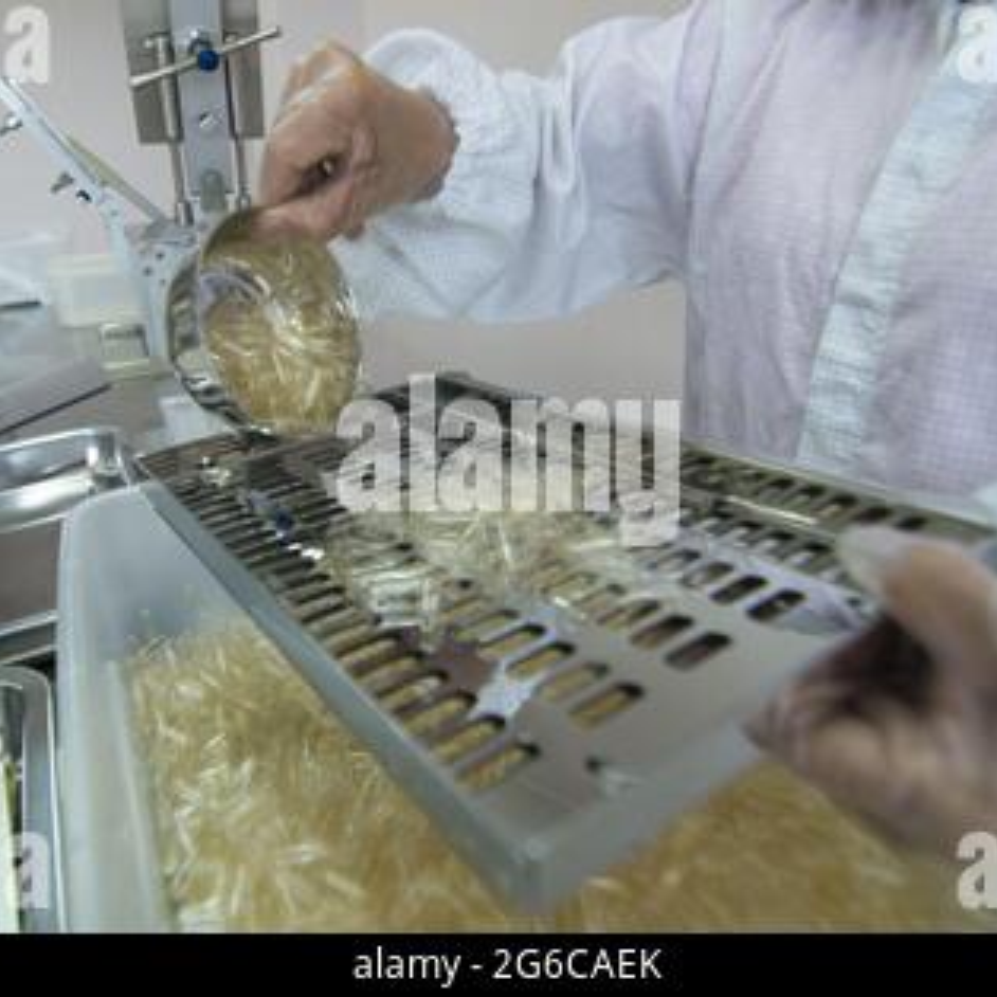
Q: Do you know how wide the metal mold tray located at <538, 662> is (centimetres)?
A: It's about 22.3 centimetres across.
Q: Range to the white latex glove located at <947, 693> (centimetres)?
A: 36.4 centimetres.
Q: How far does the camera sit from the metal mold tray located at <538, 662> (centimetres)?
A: Estimated at 45.3 centimetres.
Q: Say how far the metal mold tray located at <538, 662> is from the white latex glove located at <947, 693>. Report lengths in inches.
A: I'd say 6.7 inches.
